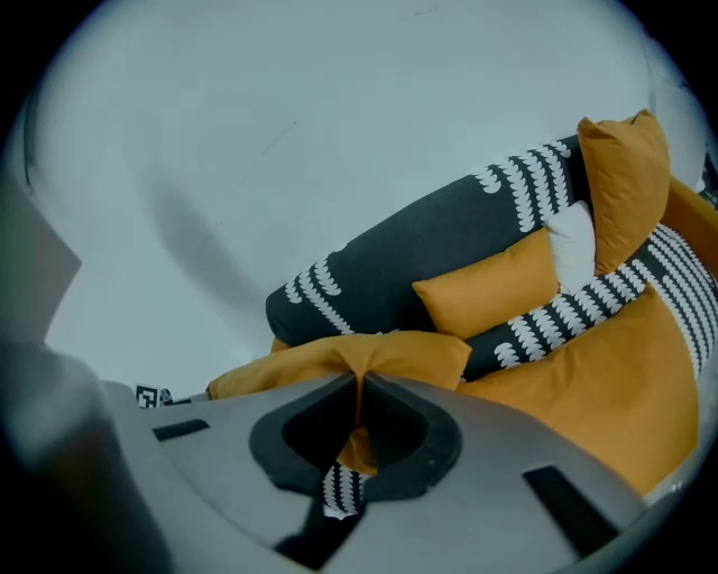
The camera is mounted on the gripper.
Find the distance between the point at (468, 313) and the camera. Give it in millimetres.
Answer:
354 millimetres
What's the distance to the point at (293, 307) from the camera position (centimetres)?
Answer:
53 centimetres
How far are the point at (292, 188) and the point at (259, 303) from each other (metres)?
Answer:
0.47 metres
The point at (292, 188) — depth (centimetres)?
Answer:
34 centimetres
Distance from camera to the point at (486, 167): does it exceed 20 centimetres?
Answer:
yes
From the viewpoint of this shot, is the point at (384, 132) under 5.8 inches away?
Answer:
no
